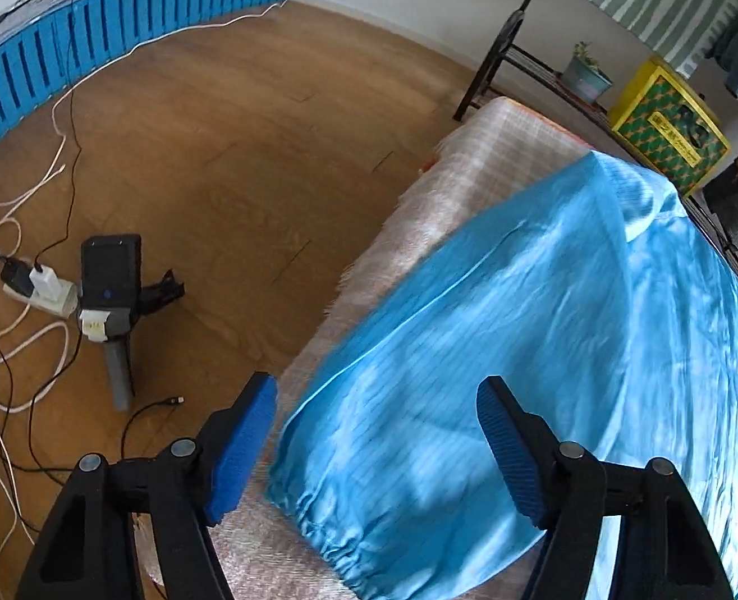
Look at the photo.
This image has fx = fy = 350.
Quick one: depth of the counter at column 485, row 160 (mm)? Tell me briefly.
285 mm from the camera.
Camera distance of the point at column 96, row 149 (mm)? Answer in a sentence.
I'd estimate 523 mm.
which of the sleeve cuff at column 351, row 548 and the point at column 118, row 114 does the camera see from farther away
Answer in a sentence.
I think the point at column 118, row 114.
